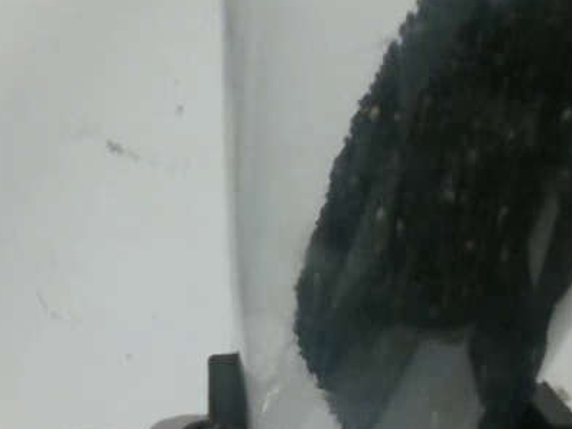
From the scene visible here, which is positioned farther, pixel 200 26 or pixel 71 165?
pixel 71 165

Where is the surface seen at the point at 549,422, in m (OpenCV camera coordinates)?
(0.045, 0.036, 0.155)

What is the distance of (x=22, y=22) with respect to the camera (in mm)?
663

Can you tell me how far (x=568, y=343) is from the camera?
13.56 inches

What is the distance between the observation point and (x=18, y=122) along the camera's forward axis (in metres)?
0.64

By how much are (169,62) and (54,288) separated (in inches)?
6.63

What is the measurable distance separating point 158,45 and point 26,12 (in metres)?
0.17

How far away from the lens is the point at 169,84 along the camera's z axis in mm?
532

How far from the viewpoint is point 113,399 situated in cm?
50.9

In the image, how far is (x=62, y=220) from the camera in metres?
0.58

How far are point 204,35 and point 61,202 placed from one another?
0.16 m

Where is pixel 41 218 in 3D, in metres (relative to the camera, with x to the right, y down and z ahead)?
(-0.170, 0.003, 0.597)

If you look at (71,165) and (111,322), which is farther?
(71,165)

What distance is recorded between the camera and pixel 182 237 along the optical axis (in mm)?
497

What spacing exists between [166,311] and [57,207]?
0.465ft

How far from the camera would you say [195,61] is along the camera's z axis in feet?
1.71

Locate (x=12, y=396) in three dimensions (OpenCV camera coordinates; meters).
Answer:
(-0.184, 0.123, 0.576)

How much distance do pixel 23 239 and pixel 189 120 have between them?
6.86 inches

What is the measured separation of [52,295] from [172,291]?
0.12m

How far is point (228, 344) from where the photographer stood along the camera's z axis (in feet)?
1.50
